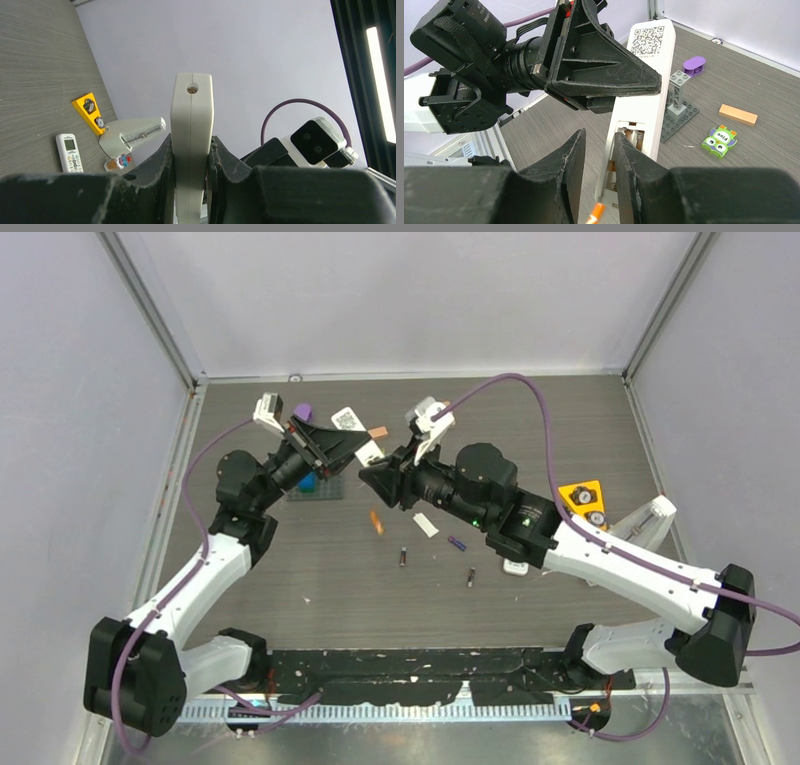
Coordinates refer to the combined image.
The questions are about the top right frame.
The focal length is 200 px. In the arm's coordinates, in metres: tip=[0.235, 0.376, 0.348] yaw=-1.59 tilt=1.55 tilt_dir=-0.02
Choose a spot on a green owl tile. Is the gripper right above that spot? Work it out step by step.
Green owl tile: at (720, 140)
Spot straight below the gripper: (642, 221)
Gap right in the picture ≈ 0.188 m
Gap up in the picture ≈ 0.146 m
Picture right, in the arm's axes = (cos(yaw), sin(yaw)) = (cos(-1.59), sin(-1.59)) = (-0.019, -1.000)
Picture up, in the arm's axes = (-sin(yaw), cos(yaw)) = (1.000, -0.019)
Move = gap right × picture right + gap up × picture up = 0.188 × (-0.019, -1.000) + 0.146 × (1.000, -0.019) = (0.142, -0.191) m
Target = tip + move = (0.235, 0.376) + (0.142, -0.191) = (0.377, 0.185) m
Distance to move = √(0.142² + (-0.191)²) = 0.238 m
Lined up (within 0.02 m)? 0.238 ≥ 0.02, so no
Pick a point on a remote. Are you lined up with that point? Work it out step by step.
Remote: at (637, 108)
Spot straight below the gripper: (642, 221)
Gap right in the picture ≈ 0.031 m (measured parallel to the ground, though from here the point appears left of the landing spot)
Gap up in the picture ≈ 0.015 m
Picture right, in the arm's axes = (cos(yaw), sin(yaw)) = (cos(-1.59), sin(-1.59)) = (-0.019, -1.000)
Picture up, in the arm's axes = (-sin(yaw), cos(yaw)) = (1.000, -0.019)
Move = gap right × picture right + gap up × picture up = 0.031 × (-0.019, -1.000) + 0.015 × (1.000, -0.019) = (0.014, -0.031) m
Target = tip + move = (0.235, 0.376) + (0.014, -0.031) = (0.249, 0.345) m
Distance to move = √(0.014² + (-0.031)²) = 0.034 m
Lined up (within 0.02 m)? 0.034 ≥ 0.02, so no
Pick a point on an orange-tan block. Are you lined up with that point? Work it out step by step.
Orange-tan block: at (737, 114)
Spot straight below the gripper: (642, 221)
Gap right in the picture ≈ 0.247 m
Gap up in the picture ≈ 0.207 m
Picture right, in the arm's axes = (cos(yaw), sin(yaw)) = (cos(-1.59), sin(-1.59)) = (-0.019, -1.000)
Picture up, in the arm's axes = (-sin(yaw), cos(yaw)) = (1.000, -0.019)
Move = gap right × picture right + gap up × picture up = 0.247 × (-0.019, -1.000) + 0.207 × (1.000, -0.019) = (0.202, -0.251) m
Target = tip + move = (0.235, 0.376) + (0.202, -0.251) = (0.437, 0.125) m
Distance to move = √(0.202² + (-0.251)²) = 0.322 m
Lined up (within 0.02 m)? 0.322 ≥ 0.02, so no
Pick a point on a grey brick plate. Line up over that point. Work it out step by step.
Grey brick plate: at (679, 116)
Spot straight below the gripper: (642, 221)
Gap right in the picture ≈ 0.118 m
Gap up in the picture ≈ 0.216 m
Picture right, in the arm's axes = (cos(yaw), sin(yaw)) = (cos(-1.59), sin(-1.59)) = (-0.019, -1.000)
Picture up, in the arm's axes = (-sin(yaw), cos(yaw)) = (1.000, -0.019)
Move = gap right × picture right + gap up × picture up = 0.118 × (-0.019, -1.000) + 0.216 × (1.000, -0.019) = (0.214, -0.122) m
Target = tip + move = (0.235, 0.376) + (0.214, -0.122) = (0.449, 0.254) m
Distance to move = √(0.214² + (-0.122)²) = 0.246 m
Lined up before the move (within 0.02 m)? 0.246 ≥ 0.02, so no
